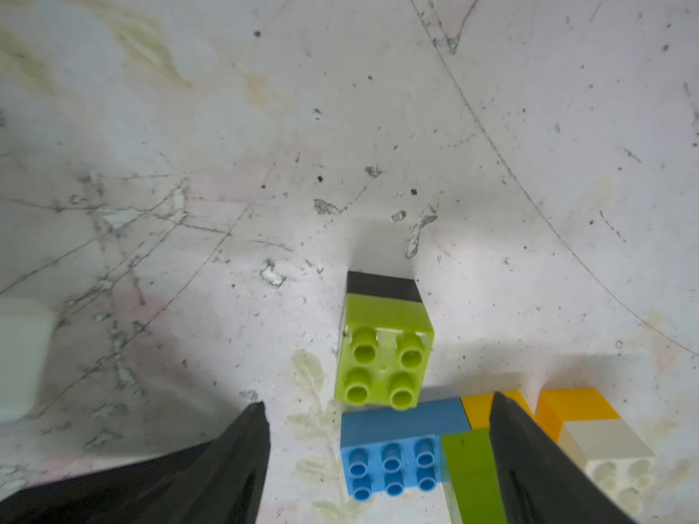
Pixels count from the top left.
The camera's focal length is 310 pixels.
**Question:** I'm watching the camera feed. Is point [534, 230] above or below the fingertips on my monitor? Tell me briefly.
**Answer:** In the 2D image, point [534, 230] is above the fingertips.

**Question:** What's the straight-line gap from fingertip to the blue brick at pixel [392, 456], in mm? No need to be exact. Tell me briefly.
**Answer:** About 69 millimetres from the blue brick at pixel [392, 456].

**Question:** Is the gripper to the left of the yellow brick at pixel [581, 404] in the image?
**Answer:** yes

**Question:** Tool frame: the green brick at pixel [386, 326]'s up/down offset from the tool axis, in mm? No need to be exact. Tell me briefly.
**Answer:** 16 millimetres up in the tool frame.

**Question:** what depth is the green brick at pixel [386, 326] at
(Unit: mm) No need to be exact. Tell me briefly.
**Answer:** Somewhere near 107 millimetres.

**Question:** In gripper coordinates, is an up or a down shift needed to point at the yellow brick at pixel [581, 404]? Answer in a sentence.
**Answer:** To aim directly at the yellow brick at pixel [581, 404], the end effector must shift, in its own frame, down.

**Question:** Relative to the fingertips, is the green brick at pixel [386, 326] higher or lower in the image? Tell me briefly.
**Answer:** The green brick at pixel [386, 326] is higher in the image.

